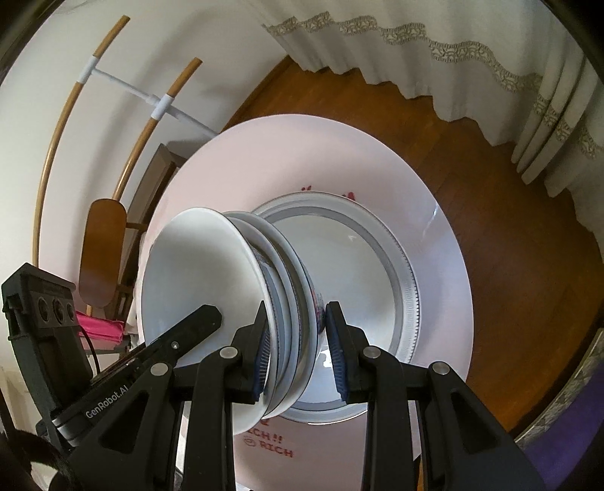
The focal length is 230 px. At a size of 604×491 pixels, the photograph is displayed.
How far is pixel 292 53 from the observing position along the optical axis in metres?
1.065

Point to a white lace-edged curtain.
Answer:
[415, 49]

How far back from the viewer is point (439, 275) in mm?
172

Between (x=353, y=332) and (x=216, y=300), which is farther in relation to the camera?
(x=216, y=300)

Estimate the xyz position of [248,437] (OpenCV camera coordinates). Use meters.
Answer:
(-0.068, 0.254, 0.234)

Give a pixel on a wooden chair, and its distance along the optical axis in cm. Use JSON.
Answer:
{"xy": [102, 253], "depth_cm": 73.3}

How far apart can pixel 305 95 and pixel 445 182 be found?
936 mm

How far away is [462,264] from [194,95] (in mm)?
1583

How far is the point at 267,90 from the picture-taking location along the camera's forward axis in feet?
4.425

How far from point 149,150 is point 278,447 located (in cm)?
158.2

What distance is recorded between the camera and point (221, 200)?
0.320 meters

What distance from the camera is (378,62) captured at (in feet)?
2.552

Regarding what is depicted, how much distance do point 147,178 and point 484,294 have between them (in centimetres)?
178.0

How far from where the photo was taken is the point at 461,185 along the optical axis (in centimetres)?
71.8

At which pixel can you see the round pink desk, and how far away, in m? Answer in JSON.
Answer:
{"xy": [302, 151], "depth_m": 0.258}

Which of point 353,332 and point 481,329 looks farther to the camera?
point 481,329

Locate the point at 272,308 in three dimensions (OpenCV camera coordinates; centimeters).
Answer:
(-1.2, 2.5, 9.8)

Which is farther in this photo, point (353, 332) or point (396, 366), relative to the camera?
point (353, 332)

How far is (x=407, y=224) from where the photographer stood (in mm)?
192

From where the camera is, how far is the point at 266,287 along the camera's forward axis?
96 mm

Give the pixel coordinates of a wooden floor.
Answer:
(510, 246)
